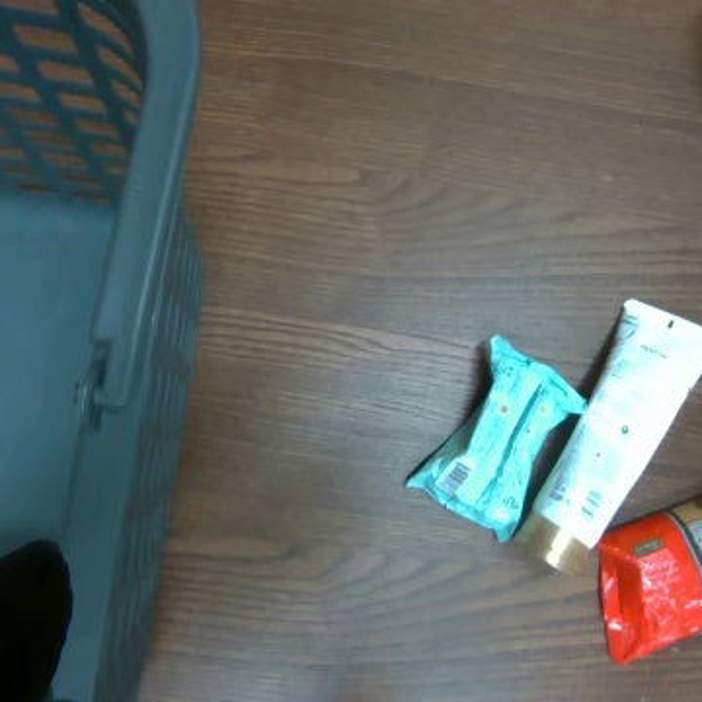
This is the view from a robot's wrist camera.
TCP to the teal packet along tool axis	29.0cm
forward reach from the gripper tips to the tube at <665, 350>	34.6cm
left or right from the jaws to the tube at <665, 350>	right
the teal packet left or right of hand	right
